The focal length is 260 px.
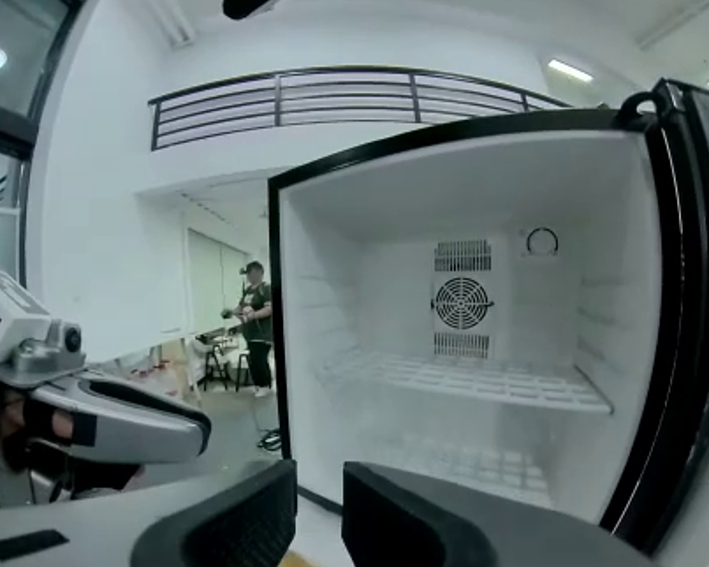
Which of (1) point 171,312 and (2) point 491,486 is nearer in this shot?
(2) point 491,486

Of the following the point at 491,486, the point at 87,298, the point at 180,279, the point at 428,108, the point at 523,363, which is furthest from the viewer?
the point at 180,279

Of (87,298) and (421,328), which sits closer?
(421,328)

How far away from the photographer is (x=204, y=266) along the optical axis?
13.612ft

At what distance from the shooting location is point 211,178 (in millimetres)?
2560

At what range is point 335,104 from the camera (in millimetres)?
2748

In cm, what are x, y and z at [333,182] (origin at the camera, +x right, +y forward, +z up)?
(-2.2, 30.2, 11.6)

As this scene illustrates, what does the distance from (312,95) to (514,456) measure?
3428 millimetres

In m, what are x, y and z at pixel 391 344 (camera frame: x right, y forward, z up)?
(0.069, 0.475, -0.109)

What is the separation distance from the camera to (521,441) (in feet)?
1.17

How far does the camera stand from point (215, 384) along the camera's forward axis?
3474 mm

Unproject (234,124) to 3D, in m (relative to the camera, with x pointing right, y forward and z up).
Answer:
(-1.270, 2.674, 1.838)

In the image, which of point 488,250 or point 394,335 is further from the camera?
point 394,335

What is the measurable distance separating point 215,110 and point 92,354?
2.93 metres

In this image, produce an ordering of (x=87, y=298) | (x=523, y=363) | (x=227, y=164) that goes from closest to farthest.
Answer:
(x=523, y=363) → (x=87, y=298) → (x=227, y=164)

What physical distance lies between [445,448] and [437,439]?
0.02 metres

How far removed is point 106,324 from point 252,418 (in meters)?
1.79

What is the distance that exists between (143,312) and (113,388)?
3.27 metres

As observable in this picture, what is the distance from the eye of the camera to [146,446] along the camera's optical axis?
103 millimetres

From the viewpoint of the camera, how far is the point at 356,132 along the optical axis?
2611 mm

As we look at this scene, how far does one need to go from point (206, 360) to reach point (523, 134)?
4340mm

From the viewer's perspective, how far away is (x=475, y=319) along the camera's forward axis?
0.40 meters

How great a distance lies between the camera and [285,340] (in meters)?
0.32
